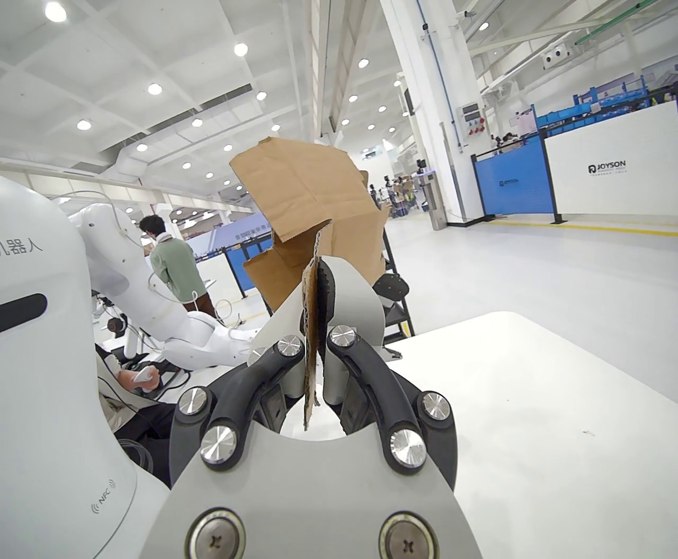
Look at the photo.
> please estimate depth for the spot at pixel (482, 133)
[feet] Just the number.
11.4
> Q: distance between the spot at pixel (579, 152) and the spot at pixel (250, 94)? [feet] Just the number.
16.1
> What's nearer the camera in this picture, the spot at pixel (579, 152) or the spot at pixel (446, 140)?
spot at pixel (579, 152)
